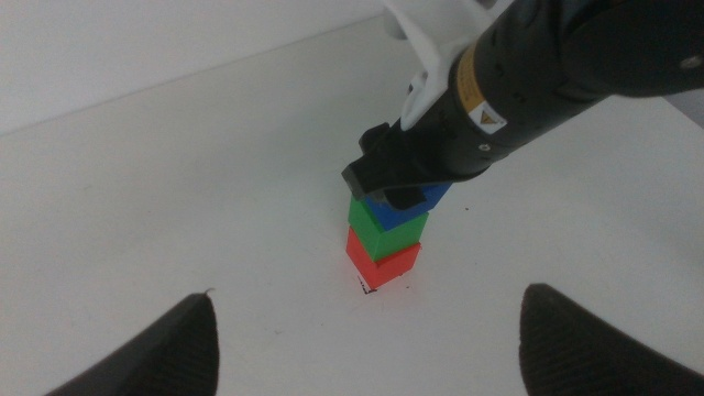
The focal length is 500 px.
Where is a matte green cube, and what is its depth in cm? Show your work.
Location: (382, 242)
Edge pixels: (352, 227), (418, 240)
Size in pixels = √((418 - 352)² + (240 - 227)²) = 67 px
Real size ≈ 6.2 cm
Depth = focal length · real size / size in pixels = 500 · 6.2 / 67 = 46.3 cm
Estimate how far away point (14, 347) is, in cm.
44.1
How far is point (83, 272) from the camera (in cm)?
48.5
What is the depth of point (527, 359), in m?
0.12
